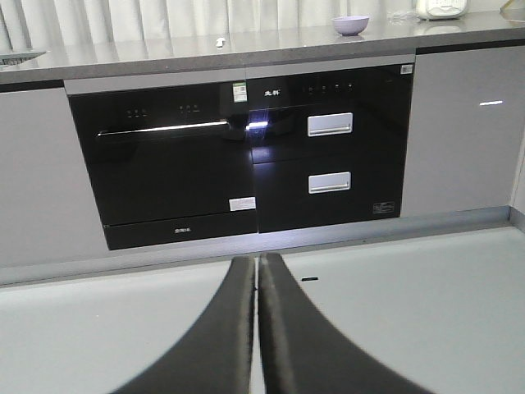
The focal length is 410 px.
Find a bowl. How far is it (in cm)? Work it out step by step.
Pixel: (345, 25)
Endpoints: (334, 26), (367, 25)
Apparent size = sqrt((367 - 334)^2 + (26 - 25)^2) = 33 px
Actual size ≈ 12.1 cm
Distance = focal length * actual size / apparent size = 410 * 12.1 / 33 = 150.3 cm
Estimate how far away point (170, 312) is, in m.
1.398
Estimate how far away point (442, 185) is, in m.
1.613
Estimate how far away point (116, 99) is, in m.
1.329
